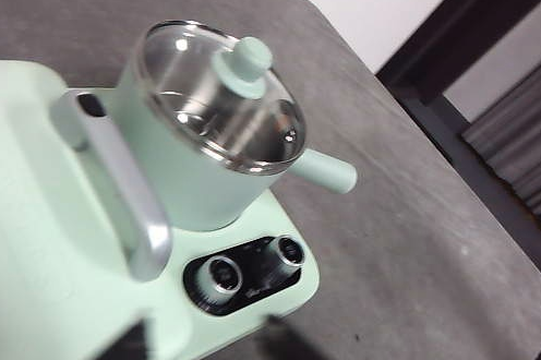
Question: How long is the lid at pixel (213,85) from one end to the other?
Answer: About 152 millimeters.

